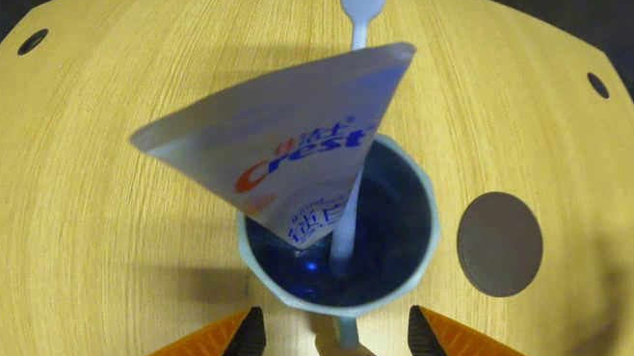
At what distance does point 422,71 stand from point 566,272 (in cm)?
29.3

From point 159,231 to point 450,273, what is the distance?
23.8cm

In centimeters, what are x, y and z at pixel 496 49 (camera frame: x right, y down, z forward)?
(23.7, -20.4, 33.3)

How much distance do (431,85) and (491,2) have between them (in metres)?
0.308

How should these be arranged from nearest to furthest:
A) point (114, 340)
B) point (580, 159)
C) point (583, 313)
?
point (114, 340), point (583, 313), point (580, 159)

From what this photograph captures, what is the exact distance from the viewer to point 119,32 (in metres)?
0.294

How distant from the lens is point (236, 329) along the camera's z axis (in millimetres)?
123

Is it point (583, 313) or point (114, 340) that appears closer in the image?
point (114, 340)

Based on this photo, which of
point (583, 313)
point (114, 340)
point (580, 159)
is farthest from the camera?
point (580, 159)

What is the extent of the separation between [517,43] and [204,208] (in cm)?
47.6

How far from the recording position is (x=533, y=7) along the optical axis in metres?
0.320

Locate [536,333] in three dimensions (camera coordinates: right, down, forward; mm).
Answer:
(212, 171, 208)

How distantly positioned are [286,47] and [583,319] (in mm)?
481

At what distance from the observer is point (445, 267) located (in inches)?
8.96

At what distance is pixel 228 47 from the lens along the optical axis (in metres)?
0.291

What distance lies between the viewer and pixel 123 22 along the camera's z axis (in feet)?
0.987

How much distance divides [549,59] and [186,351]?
1.875 feet

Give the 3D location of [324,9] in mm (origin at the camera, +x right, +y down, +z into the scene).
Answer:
(4, -235, 326)

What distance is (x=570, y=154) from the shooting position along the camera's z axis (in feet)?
0.942

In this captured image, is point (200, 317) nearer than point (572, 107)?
Yes

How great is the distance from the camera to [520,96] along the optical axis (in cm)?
30.8

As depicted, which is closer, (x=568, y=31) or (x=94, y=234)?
(x=94, y=234)

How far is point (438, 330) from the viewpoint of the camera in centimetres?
11.3
